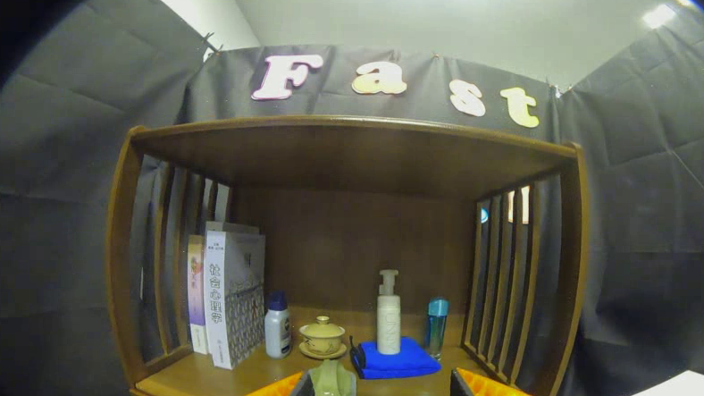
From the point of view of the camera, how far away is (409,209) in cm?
60.7

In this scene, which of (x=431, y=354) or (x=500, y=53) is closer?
(x=431, y=354)

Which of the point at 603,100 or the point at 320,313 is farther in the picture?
the point at 603,100

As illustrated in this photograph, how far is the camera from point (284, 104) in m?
1.167

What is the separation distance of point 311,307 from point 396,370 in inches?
9.88

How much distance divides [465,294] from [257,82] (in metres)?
1.262

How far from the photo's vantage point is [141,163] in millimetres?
314

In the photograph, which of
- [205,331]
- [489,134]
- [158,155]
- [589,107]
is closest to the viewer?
[489,134]

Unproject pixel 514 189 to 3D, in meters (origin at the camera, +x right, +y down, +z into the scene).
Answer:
(0.258, -0.027, 0.423)

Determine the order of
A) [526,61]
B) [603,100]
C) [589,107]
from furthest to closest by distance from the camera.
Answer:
[526,61]
[589,107]
[603,100]

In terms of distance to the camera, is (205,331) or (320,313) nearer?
(205,331)

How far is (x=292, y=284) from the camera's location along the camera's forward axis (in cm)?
58.3

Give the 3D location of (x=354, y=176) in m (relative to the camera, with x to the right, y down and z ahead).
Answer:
(0.003, -0.041, 0.481)

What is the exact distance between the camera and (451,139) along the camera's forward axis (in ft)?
0.917

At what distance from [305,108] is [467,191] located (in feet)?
2.865

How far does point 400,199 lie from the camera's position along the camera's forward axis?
2.011 ft

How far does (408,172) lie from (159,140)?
0.349 m

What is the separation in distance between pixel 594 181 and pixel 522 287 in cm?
93.1

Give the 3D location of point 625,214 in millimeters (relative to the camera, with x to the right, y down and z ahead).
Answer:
(952, 4, 693)

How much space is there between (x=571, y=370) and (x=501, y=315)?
862 millimetres

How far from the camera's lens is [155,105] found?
3.063 feet

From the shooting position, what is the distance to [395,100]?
118.9 centimetres

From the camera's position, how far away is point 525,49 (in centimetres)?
156.3
